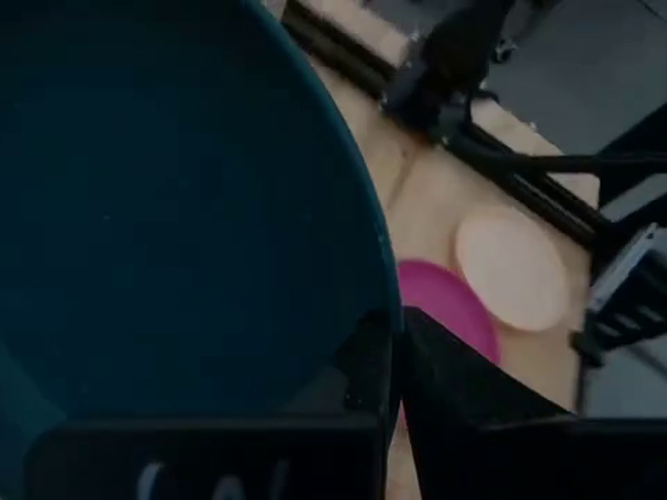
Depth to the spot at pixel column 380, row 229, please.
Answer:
9.8 cm, roughly.
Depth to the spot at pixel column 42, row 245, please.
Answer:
15.8 cm, roughly.
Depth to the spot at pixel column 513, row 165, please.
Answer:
67.9 cm, roughly.
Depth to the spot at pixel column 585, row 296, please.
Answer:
66.5 cm, roughly.
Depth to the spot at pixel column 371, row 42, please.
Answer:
73.7 cm, roughly.
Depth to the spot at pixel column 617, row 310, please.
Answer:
75.3 cm, roughly.
